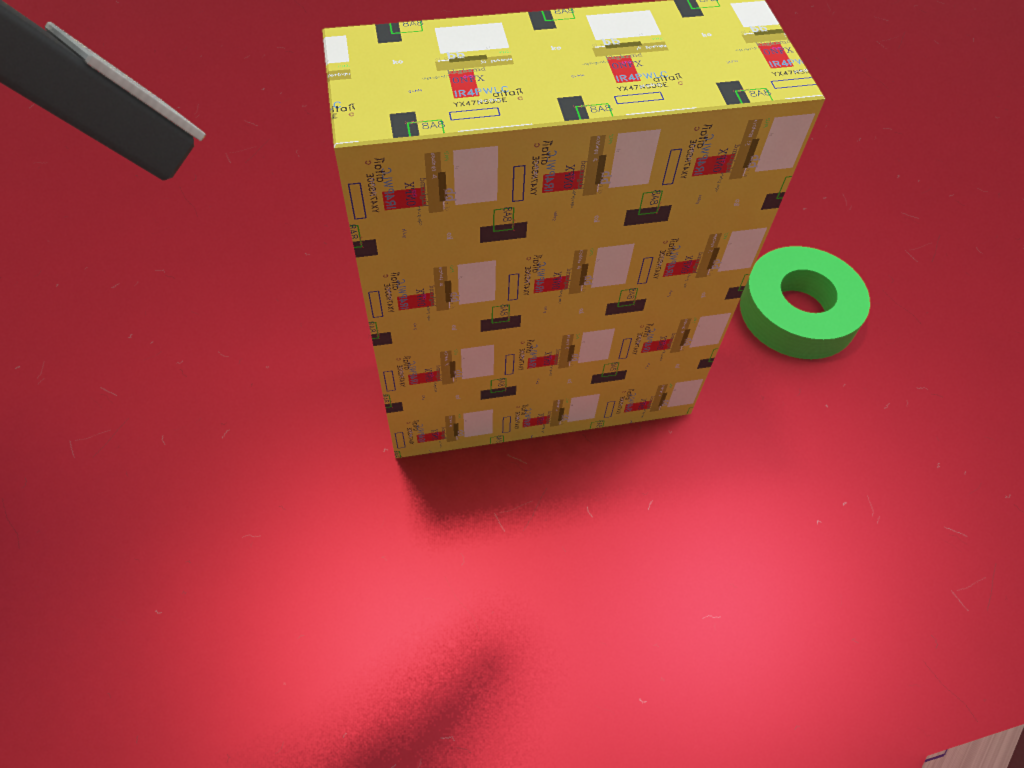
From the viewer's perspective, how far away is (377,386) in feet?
1.409

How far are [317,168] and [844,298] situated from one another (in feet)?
1.097

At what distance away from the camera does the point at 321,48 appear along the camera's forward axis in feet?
1.930

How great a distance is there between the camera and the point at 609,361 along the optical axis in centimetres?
36.6

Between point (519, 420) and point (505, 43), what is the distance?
18.5 cm

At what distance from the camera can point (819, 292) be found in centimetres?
46.7

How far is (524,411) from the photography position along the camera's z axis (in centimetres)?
39.0

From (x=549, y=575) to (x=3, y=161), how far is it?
0.439 meters

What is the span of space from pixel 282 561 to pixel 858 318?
0.329 meters

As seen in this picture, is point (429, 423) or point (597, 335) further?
point (429, 423)

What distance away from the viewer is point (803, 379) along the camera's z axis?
0.440 m

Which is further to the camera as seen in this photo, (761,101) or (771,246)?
(771,246)

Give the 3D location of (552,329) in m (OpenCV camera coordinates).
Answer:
(0.017, -0.023, 0.337)

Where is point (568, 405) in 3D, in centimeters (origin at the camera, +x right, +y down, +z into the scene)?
(2.8, 1.1, 39.3)

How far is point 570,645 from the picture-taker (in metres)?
0.358

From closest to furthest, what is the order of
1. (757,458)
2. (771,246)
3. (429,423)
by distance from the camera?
1. (429,423)
2. (757,458)
3. (771,246)

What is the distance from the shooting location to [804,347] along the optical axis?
0.440 meters

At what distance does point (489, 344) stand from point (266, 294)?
7.26 inches

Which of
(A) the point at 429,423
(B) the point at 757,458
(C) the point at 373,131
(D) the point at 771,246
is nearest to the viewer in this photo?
(C) the point at 373,131

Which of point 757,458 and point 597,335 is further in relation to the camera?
point 757,458

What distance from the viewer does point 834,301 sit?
0.453 meters

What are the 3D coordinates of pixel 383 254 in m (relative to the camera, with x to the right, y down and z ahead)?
(-0.045, -0.045, 0.280)

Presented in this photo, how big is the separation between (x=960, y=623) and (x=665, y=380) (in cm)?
17.5
